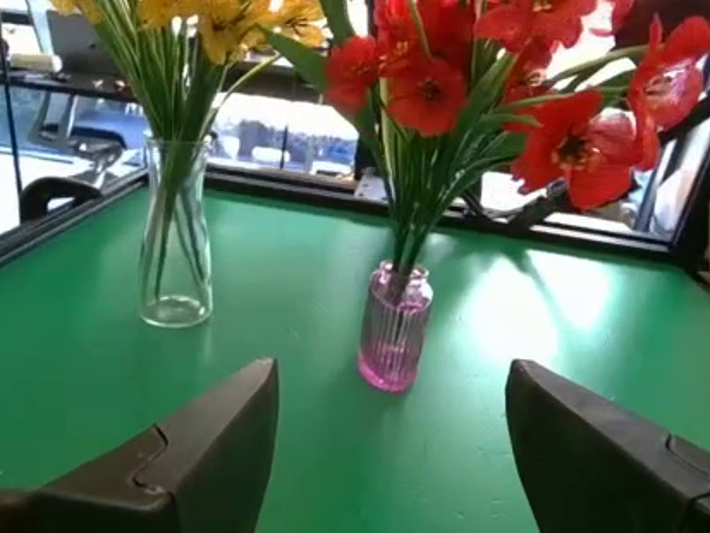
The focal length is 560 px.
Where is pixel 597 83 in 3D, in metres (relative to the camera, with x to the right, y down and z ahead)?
(0.098, -0.074, 0.229)

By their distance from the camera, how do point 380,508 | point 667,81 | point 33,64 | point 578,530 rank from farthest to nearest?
point 33,64 > point 380,508 > point 667,81 > point 578,530

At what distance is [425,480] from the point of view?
0.33 meters

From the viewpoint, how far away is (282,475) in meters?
0.32

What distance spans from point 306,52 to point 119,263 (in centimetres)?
34.3

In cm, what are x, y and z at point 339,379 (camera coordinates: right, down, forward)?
(-1.2, 8.4, 41.3)

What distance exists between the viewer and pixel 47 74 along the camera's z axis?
211.1 cm

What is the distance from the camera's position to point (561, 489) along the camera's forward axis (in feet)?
0.27

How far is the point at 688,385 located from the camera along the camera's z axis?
0.47 metres

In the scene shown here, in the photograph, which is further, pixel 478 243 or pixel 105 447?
pixel 478 243

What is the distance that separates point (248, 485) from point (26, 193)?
2.075ft

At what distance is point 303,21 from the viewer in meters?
0.31

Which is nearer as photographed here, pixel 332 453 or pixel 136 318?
pixel 332 453

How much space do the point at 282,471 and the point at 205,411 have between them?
26.4cm

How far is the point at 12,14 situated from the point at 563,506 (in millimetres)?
3334

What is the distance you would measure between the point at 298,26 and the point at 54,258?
358mm

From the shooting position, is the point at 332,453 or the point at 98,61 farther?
the point at 98,61

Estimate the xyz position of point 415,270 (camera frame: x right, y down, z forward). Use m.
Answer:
(0.041, 0.003, 0.387)

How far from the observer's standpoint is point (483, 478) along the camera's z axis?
13.31 inches

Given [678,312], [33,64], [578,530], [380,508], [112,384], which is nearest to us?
[578,530]

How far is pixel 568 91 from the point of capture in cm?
23.5

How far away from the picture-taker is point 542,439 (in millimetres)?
87

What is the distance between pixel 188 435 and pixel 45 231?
56.8 centimetres
